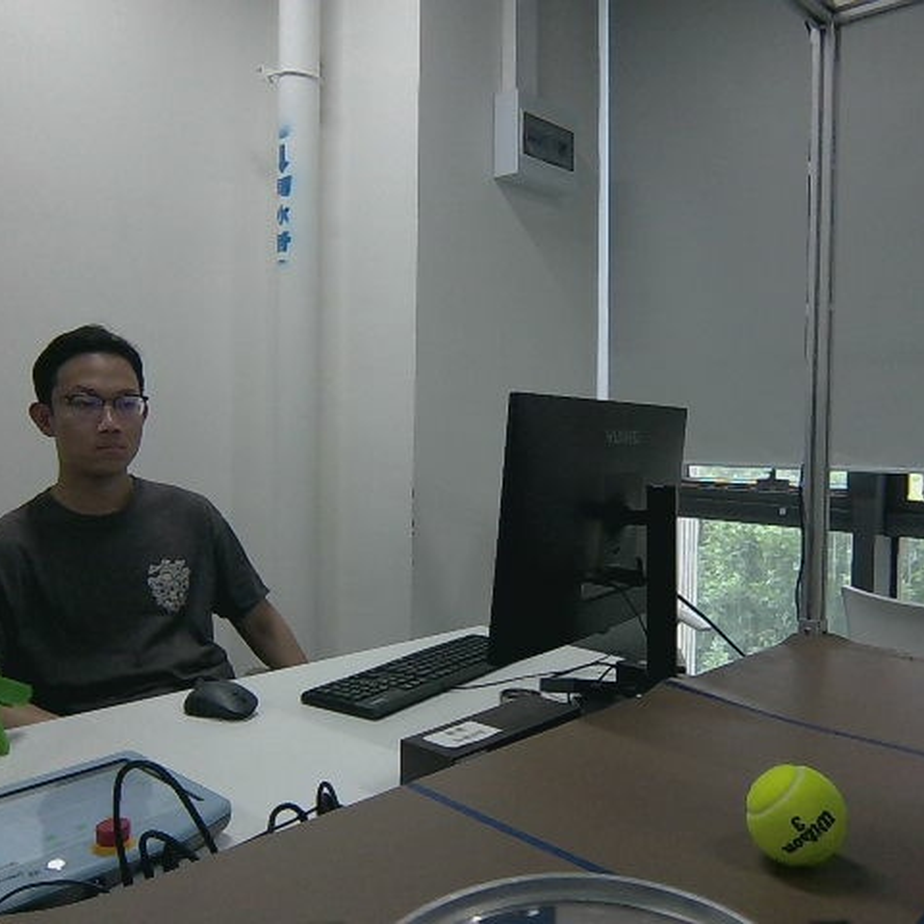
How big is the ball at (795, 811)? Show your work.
Actual span ≈ 6.6 cm
Opposite edges: (795, 765), (795, 865)
Span in the image = 865 - 765 = 100 px
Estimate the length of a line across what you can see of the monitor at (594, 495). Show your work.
Actual span ≈ 31.5 cm
Opposite edges: (582, 639), (602, 401)
Span in the image = √((602 - 582)² + (639 - 401)²) = 239 px
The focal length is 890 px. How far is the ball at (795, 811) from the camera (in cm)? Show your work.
Distance from the camera = focal length · actual span / span in the image = 890 · 6.6 / 100 = 58.7 cm
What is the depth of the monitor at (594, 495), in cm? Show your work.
Distance from the camera = focal length · actual span / span in the image = 890 · 31.5 / 239 = 117.3 cm
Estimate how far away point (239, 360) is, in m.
2.57
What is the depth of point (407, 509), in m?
2.40
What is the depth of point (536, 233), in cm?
271.5
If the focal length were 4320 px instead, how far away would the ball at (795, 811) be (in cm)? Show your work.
Distance from the camera = focal length · actual span / span in the image = 4320 · 6.6 / 100 = 285.1 cm
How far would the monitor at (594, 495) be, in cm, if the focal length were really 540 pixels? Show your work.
Distance from the camera = focal length · actual span / span in the image = 540 · 31.5 / 239 = 71.2 cm
